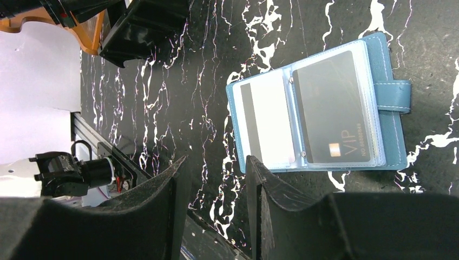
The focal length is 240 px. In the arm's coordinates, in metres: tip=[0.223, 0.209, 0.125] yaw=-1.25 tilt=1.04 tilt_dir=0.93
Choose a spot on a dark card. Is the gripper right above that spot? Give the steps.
Dark card: pixel (326, 83)
Where the gripper would land: (293, 144)
Offset right in the image ~ 0.030 m
Offset up in the image ~ 0.053 m
Image right, in the arm's axes = (cos(yaw), sin(yaw)) = (cos(-1.25), sin(-1.25)) = (0.315, -0.949)
Image up, in the arm's axes = (-sin(yaw), cos(yaw)) = (0.949, 0.315)
Move = offset right * image right + offset up * image up = 0.030 * (0.315, -0.949) + 0.053 * (0.949, 0.315) = (0.060, -0.012) m
Goal = tip + move = (0.223, 0.209) + (0.060, -0.012) = (0.283, 0.197) m
Distance to move = sqrt(0.060**2 + (-0.012)**2) = 0.061 m
Lined up (within 0.02 m)? 0.061 >= 0.02, so no
